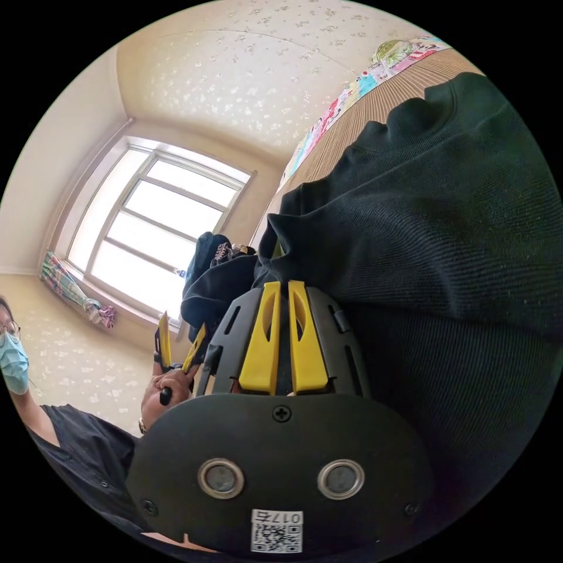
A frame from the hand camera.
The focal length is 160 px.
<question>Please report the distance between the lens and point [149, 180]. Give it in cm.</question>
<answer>148.6 centimeters.</answer>
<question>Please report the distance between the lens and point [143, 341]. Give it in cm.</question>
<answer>144.2 centimeters.</answer>
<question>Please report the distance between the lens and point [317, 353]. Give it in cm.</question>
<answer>7.0 centimeters.</answer>
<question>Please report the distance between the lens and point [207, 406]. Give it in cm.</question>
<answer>4.4 centimeters.</answer>
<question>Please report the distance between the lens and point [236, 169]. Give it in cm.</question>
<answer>166.1 centimeters.</answer>
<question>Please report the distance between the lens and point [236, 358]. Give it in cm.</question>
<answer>6.8 centimeters.</answer>
